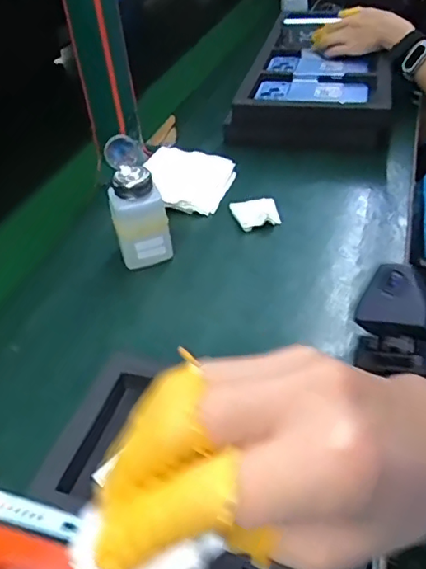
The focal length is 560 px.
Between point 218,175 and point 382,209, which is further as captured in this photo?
point 218,175

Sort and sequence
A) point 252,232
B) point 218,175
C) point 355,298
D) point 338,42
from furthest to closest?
point 338,42 → point 218,175 → point 252,232 → point 355,298

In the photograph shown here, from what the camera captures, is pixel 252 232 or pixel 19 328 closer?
pixel 19 328

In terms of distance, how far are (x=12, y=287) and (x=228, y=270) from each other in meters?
0.237

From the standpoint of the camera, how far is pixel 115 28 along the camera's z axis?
0.603 meters

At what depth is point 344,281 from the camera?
56.3 centimetres

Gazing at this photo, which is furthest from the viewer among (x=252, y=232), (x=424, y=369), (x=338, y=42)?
(x=338, y=42)

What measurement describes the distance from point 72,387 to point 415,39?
682 millimetres

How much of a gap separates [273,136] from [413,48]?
251 mm

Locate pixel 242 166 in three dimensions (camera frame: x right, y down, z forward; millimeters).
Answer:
(39, -157, 732)

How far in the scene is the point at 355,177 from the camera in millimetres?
716

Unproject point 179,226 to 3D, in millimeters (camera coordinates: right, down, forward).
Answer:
(-39, -68, 652)

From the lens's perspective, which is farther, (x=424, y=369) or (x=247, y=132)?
(x=247, y=132)

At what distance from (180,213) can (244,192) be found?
0.093 metres

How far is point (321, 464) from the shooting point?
166 millimetres

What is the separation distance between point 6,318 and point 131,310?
0.130 m

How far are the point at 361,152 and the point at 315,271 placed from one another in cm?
24.8

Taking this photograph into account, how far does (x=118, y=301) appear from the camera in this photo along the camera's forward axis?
1.844 feet

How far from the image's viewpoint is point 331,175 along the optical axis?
2.384 feet

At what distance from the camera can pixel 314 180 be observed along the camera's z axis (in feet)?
2.369

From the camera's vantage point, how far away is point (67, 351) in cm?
51.4

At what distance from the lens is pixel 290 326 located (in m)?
0.537

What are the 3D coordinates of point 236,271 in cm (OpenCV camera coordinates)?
(2.4, -1.4, 57.7)
